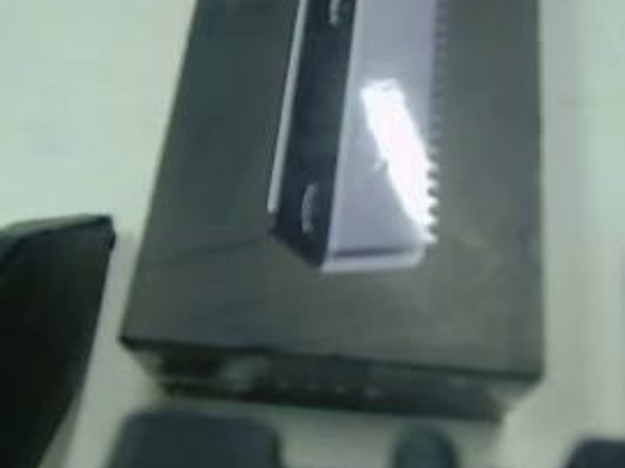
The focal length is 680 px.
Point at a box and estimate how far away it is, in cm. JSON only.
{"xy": [342, 254], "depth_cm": 9.3}
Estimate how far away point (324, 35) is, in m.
0.105
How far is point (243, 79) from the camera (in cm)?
10.2
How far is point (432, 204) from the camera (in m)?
0.096
